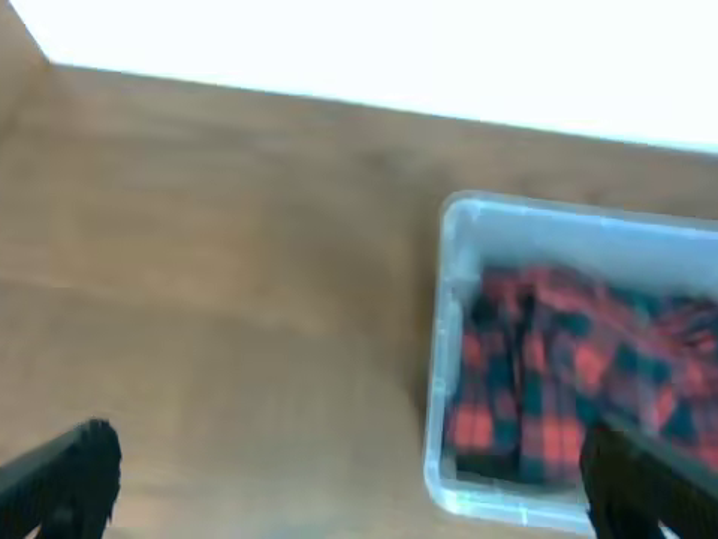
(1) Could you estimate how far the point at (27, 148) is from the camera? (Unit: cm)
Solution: 65.6
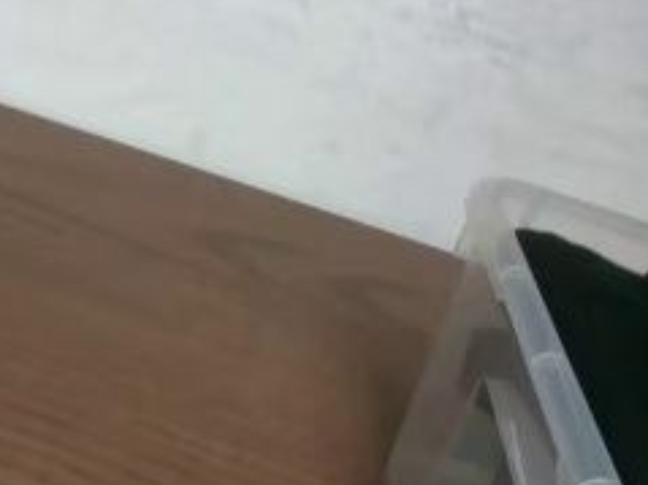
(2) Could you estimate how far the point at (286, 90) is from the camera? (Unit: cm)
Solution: 59.3
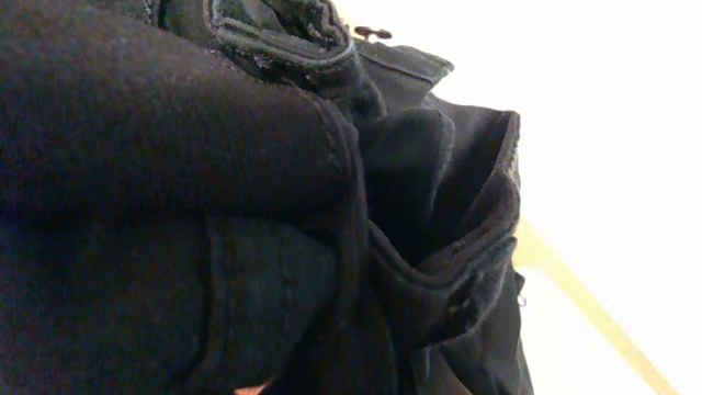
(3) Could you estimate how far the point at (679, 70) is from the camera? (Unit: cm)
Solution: 34.5
